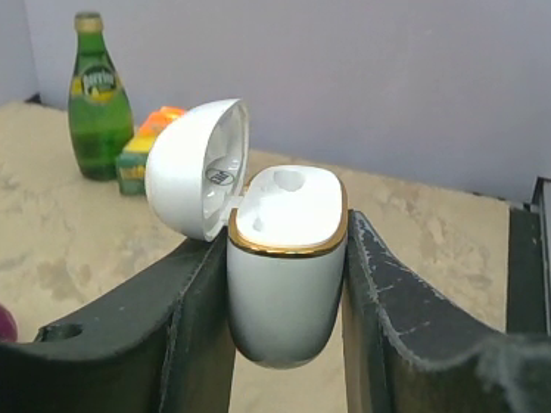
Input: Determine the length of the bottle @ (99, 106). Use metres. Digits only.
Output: 0.185
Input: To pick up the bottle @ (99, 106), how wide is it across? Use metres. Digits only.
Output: 0.055
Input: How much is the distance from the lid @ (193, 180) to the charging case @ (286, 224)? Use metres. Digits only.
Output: 0.021
